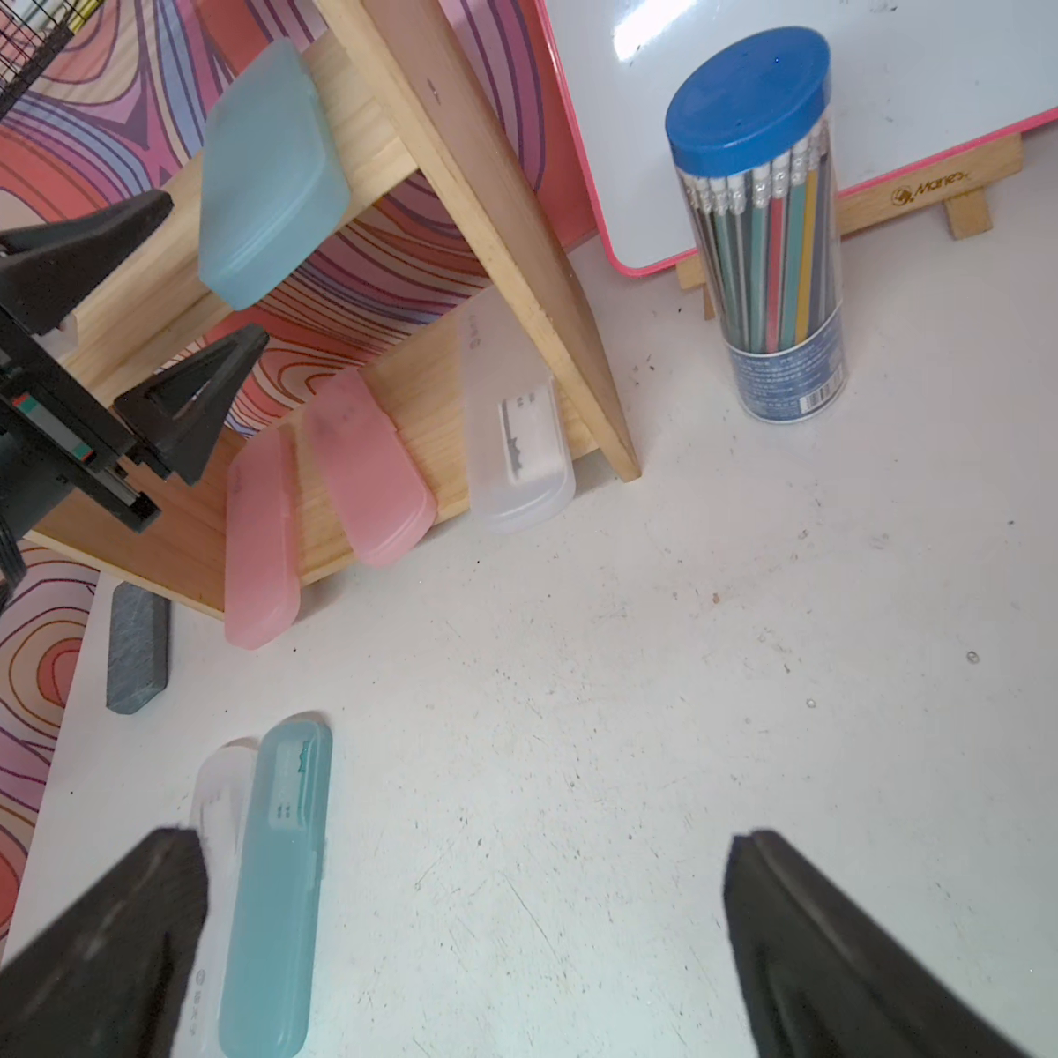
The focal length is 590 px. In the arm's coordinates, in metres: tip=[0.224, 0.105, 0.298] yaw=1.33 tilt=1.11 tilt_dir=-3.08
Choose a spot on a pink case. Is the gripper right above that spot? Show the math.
Pink case: pixel (382, 497)
Where the gripper would land: (767, 911)
Gap right in the picture ≈ -0.214 m
Gap up in the picture ≈ 0.266 m
Picture right, in the arm's axes = (cos(yaw), sin(yaw)) = (cos(1.33), sin(1.33)) = (0.238, 0.971)
Picture up, in the arm's axes = (-sin(yaw), cos(yaw)) = (-0.971, 0.238)
Move = gap right × picture right + gap up × picture up = -0.214 × (0.238, 0.971) + 0.266 × (-0.971, 0.238) = (-0.309, -0.144) m
Target = tip + move = (0.224, 0.105) + (-0.309, -0.144) = (-0.085, -0.039) m
Length of the move = √((-0.309)² + (-0.144)²) = 0.341 m
Lined up (within 0.02 m)? 0.341 ≥ 0.02, so no
